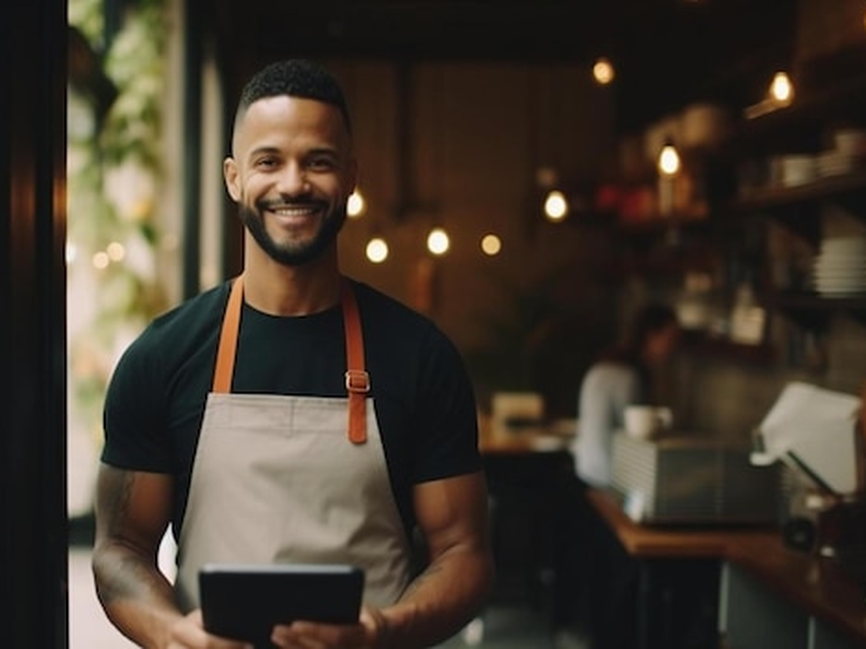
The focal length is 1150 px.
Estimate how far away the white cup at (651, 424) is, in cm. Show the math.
Edges: (623, 421), (673, 421)
True size: about 19.9 cm
Apparent size = 673 - 623 = 50 px
Distance from the camera = focal length * true size / apparent size = 1150 * 19.9 / 50 = 457.7 cm
